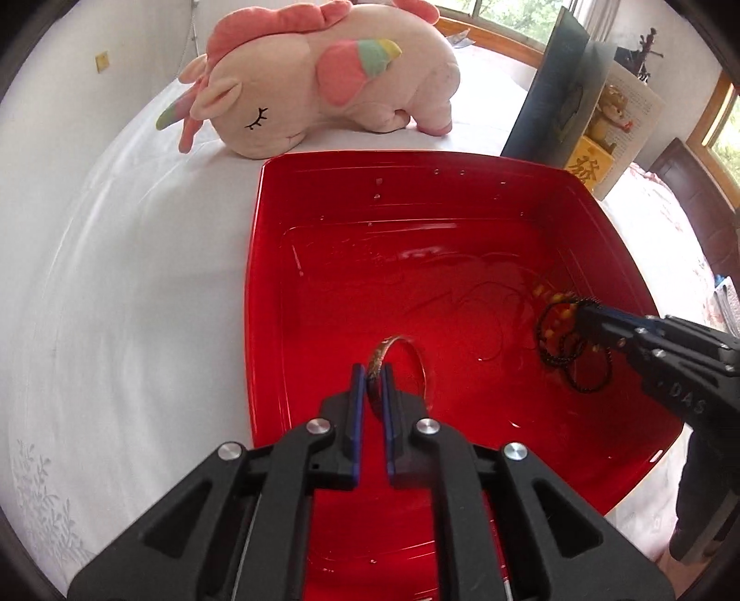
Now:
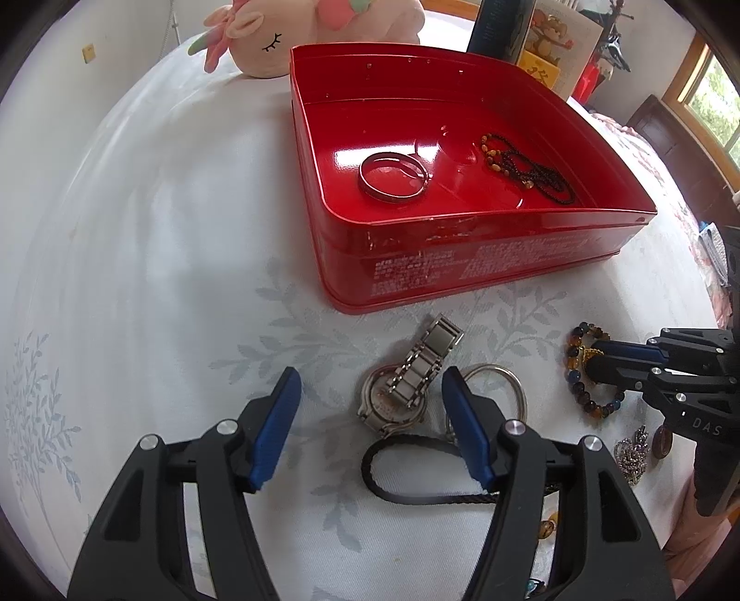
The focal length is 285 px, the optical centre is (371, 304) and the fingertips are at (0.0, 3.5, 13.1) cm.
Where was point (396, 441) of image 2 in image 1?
out of view
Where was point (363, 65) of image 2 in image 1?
[370, 180]
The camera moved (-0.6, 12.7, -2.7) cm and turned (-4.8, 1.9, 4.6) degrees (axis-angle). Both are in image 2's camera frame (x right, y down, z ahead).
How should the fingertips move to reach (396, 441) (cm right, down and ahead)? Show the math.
In image 1: out of view, so can't triangulate
Depth: about 11.8 cm
Right of the camera: about 1.1 cm
Down from the camera: about 6.2 cm
From the fingertips = (right, down, depth) - fingertips = (1.1, 6.2, 11.8) - (0.0, 3.5, 13.1) = (1.1, 2.7, -1.3) cm
Between the fingers? no
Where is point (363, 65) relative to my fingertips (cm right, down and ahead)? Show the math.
In image 1: (370, 180)
Lens distortion: too large to triangulate
Depth: about 19.7 cm
Right of the camera: about -0.7 cm
Down from the camera: about -22.5 cm
From the fingertips = (right, down, depth) - fingertips = (-0.7, -22.5, 19.7) - (0.0, 3.5, 13.1) = (-0.7, -26.0, 6.6) cm
Between the fingers? no
